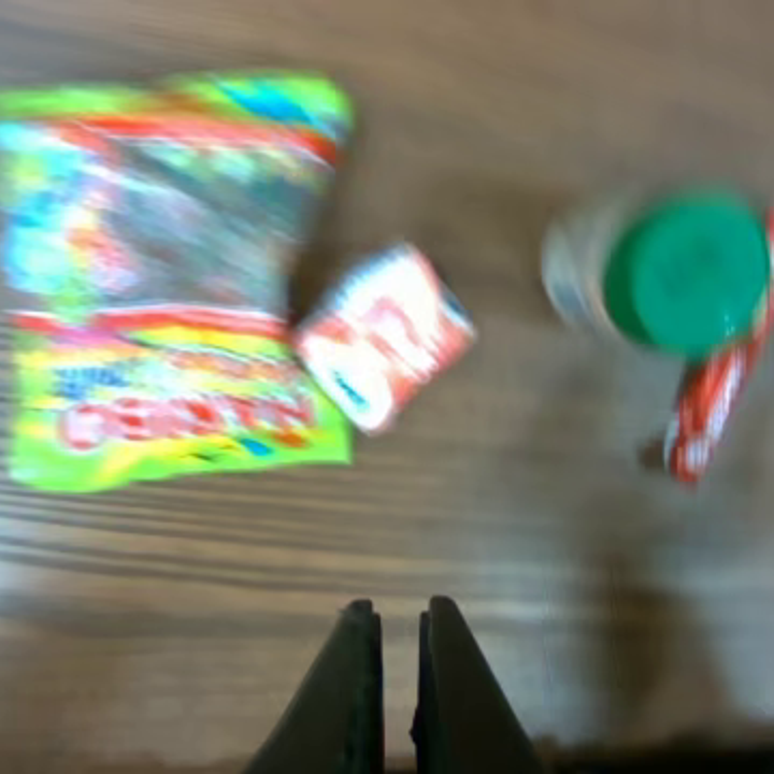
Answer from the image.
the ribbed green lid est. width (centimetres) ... 7
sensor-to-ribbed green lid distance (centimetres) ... 28
